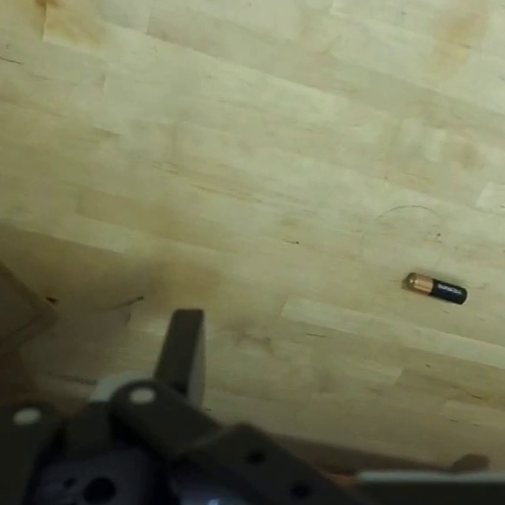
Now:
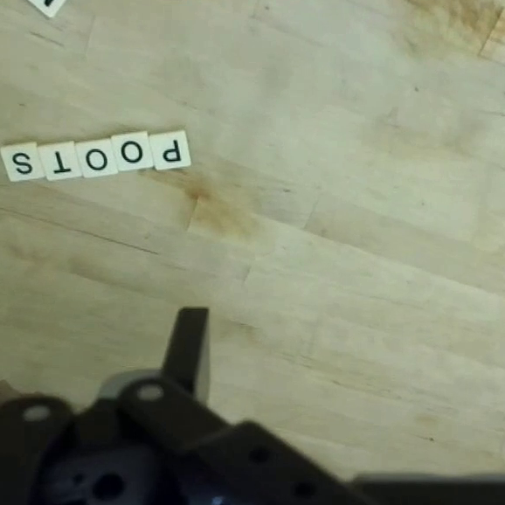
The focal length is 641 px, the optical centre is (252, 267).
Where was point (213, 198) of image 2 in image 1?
[60, 5]
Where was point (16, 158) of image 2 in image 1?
out of view
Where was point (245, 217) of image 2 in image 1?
[91, 23]
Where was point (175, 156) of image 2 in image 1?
out of view
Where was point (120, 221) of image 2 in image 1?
out of view
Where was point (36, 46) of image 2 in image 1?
out of view
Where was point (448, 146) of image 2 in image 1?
out of view
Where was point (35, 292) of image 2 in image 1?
out of view
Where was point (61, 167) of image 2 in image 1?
out of view
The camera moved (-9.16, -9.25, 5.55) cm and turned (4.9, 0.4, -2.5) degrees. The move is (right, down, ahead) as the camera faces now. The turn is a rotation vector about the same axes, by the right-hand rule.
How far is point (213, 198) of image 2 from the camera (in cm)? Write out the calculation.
Same point in image 1: (60, 5)
Lens distortion: small
With the camera's turn undone = (60, 5) rotated by (-4.9, -0.4, 2.5) degrees = (71, 59)
Shift in x = 71 − 213 = -142 px
Pixels from centre = 71 − 252 = -181 px
Depth = (focal length × move right − pixels from centre × move ahead) / shift = (641 × (-9.16) − (-181) × 5.55) / (-142) = (-5871.56 − (-1004.55)) / (-142) = -4867.01 / (-142) = 34.3 cm
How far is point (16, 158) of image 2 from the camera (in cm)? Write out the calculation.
Same point in image 1: out of view, so can't triangulate
Estimated depth ≈ 32.4 cm
